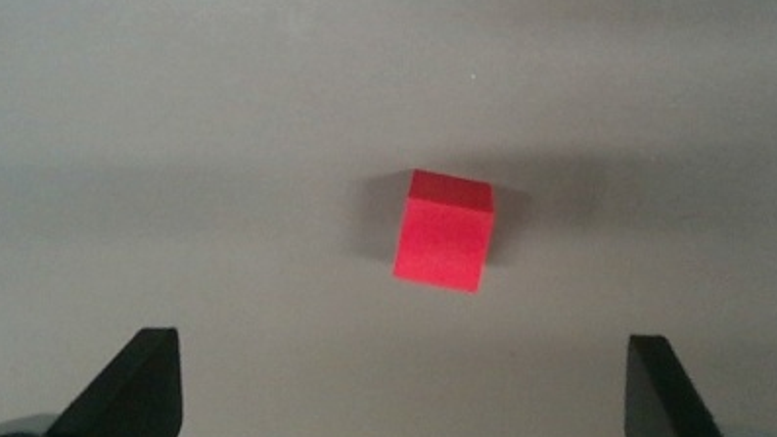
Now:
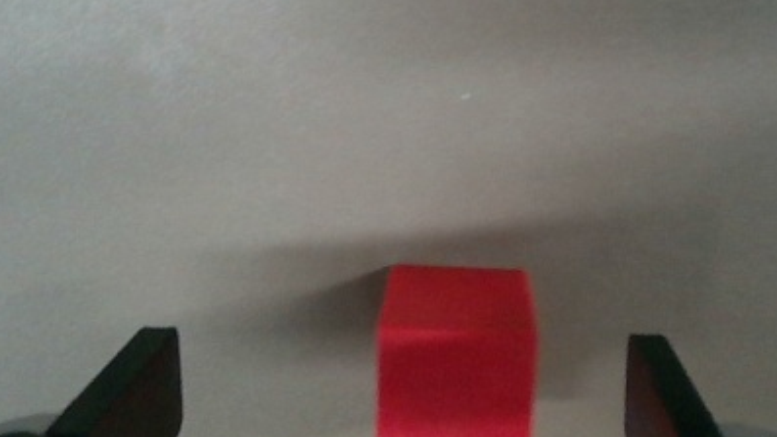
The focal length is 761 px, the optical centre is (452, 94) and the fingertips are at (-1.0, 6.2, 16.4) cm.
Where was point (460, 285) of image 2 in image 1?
[455, 184]
